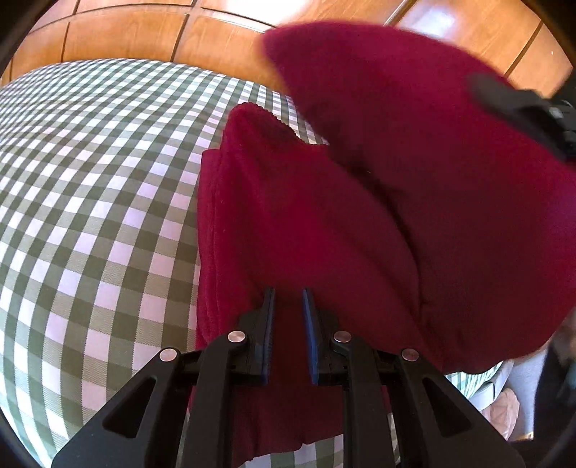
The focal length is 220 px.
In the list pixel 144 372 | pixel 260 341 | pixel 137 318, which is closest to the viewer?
pixel 144 372

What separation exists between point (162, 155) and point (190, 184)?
0.046 m

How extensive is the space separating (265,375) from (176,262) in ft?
0.323

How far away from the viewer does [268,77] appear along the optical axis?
39.9cm

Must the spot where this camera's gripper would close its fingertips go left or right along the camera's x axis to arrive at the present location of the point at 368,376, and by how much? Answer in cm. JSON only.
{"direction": "right", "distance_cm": 2.6}

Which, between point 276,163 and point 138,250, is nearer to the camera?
point 138,250

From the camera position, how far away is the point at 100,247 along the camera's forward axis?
10.5 cm

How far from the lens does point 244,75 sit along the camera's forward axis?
389 millimetres

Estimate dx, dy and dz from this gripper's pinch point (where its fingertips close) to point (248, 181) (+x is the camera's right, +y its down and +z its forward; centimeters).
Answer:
(-2.8, -7.4, 2.5)

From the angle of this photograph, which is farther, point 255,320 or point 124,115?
point 124,115

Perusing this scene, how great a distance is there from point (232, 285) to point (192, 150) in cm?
15.2

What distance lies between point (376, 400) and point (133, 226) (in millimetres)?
163

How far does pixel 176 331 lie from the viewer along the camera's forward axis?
0.349 ft

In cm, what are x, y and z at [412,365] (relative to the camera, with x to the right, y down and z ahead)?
(4.2, 4.4, 5.5)

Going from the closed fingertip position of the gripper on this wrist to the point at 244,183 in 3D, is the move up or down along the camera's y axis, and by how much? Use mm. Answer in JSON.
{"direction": "up", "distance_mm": 72}

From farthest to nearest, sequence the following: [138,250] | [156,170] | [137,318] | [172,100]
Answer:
[172,100], [156,170], [138,250], [137,318]

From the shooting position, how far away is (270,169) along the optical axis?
166mm

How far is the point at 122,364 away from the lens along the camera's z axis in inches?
3.08

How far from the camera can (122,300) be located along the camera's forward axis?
0.098m

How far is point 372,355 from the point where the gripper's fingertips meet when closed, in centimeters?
7.3

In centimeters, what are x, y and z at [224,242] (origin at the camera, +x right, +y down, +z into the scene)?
(-3.6, 0.4, 12.3)

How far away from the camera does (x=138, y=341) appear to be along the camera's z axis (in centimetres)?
9.1

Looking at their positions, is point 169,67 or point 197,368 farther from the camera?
point 169,67

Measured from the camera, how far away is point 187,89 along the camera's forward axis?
25.8cm

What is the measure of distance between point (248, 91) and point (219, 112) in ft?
0.428

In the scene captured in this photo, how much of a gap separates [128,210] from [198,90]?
25.1 centimetres

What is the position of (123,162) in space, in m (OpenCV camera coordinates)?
(-0.143, -0.064, 0.146)
